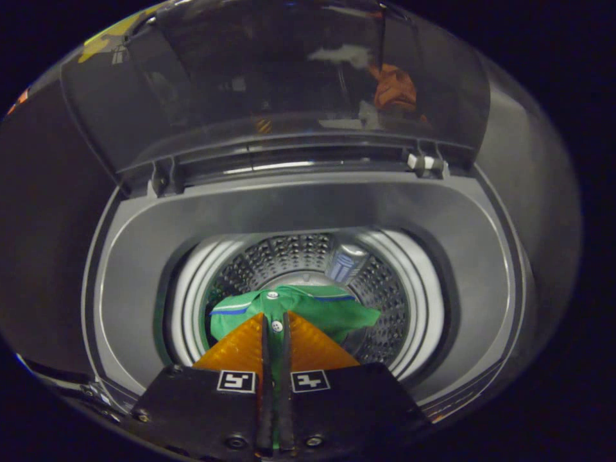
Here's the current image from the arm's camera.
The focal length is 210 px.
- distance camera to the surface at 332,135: 14.4 centimetres
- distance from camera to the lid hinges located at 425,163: 14.3 centimetres
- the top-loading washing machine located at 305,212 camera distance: 16.4 centimetres
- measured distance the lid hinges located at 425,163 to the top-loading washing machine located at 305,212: 11.1 centimetres
